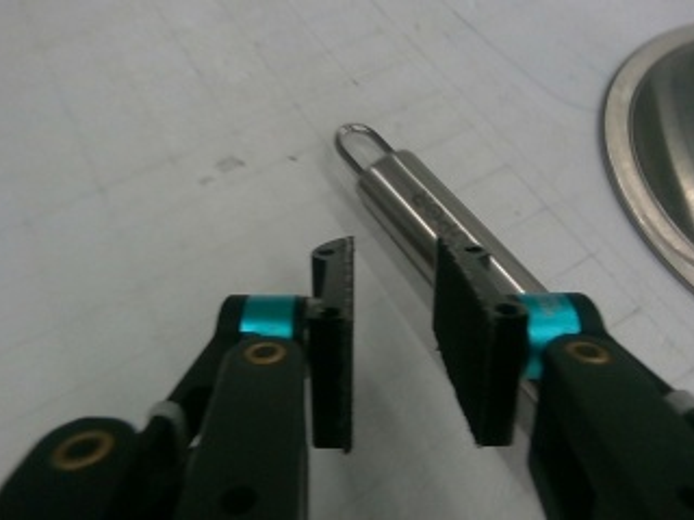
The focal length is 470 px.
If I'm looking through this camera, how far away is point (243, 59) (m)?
~0.179 m.
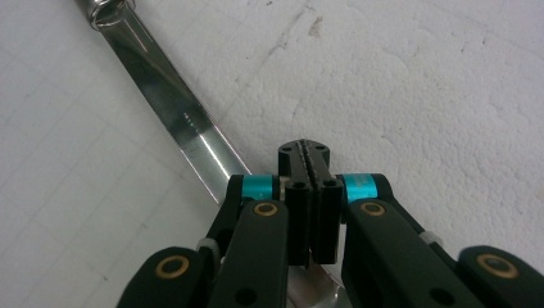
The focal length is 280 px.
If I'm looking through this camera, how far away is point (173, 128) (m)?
~0.114 m.
